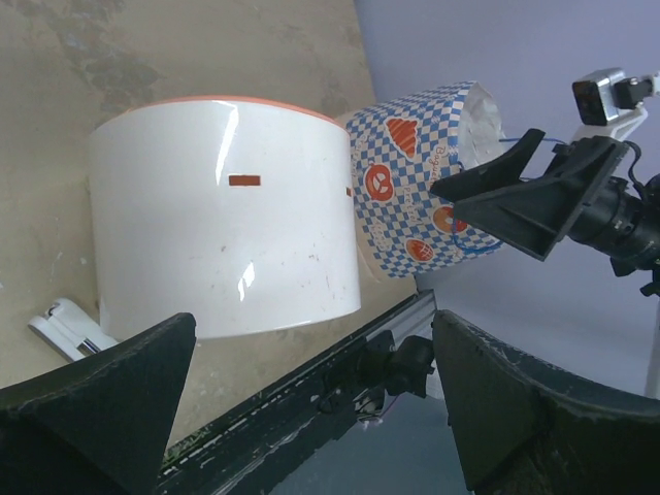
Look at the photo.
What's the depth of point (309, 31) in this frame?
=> approx. 717mm
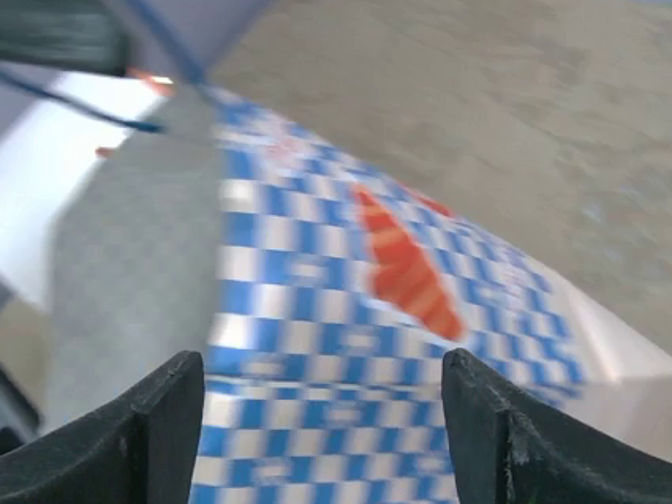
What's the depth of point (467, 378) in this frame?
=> approx. 120mm
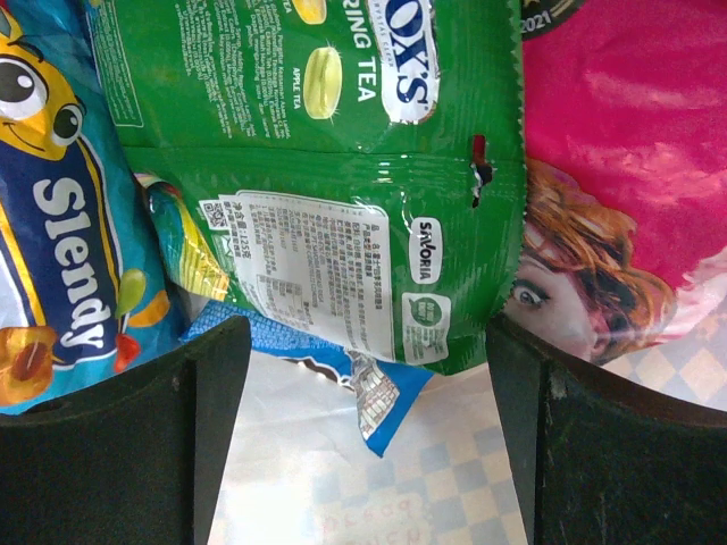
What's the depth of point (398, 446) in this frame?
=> approx. 184mm
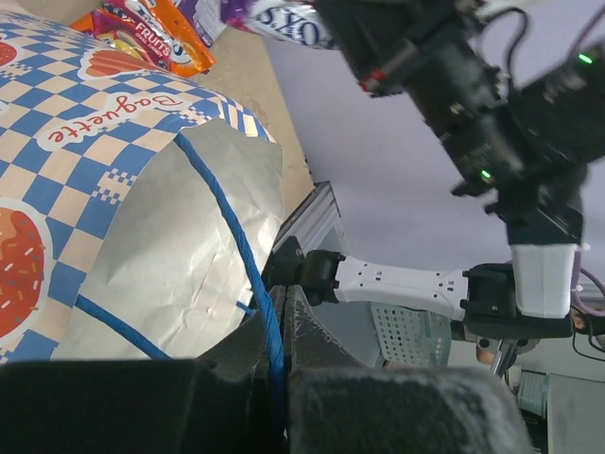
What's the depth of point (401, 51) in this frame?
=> approx. 271mm
